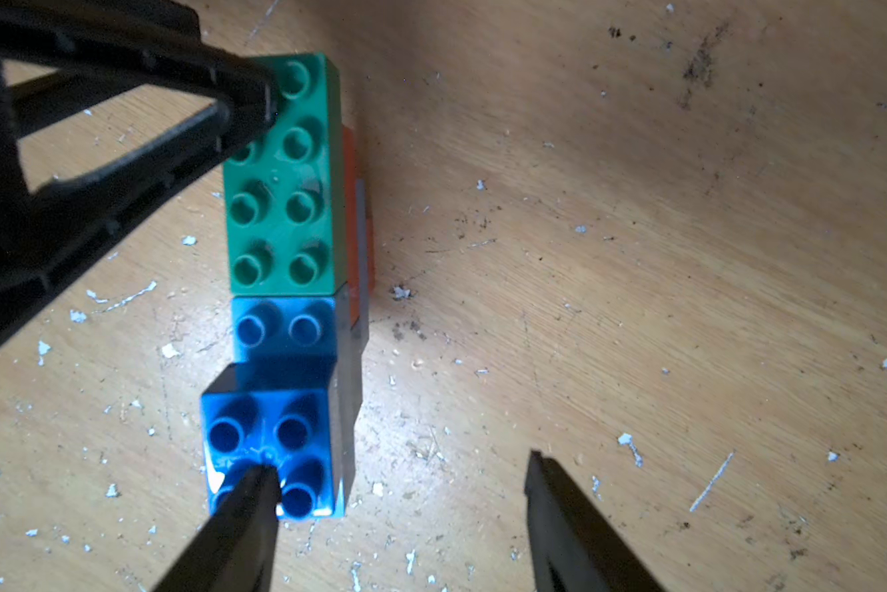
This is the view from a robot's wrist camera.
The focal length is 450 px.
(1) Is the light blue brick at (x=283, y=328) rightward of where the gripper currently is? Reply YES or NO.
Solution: NO.
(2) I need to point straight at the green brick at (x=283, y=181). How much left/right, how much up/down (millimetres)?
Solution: Left: 30 millimeters / up: 44 millimeters.
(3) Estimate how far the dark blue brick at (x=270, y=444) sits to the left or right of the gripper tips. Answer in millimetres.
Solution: Left: 29 millimeters.
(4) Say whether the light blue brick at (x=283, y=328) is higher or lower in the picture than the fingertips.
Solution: Higher.
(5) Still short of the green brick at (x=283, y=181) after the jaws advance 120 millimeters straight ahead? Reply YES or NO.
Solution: NO.
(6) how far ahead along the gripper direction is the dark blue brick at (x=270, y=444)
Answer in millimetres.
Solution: 13 millimeters.
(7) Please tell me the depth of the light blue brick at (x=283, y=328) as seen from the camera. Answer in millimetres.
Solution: 126 millimeters.
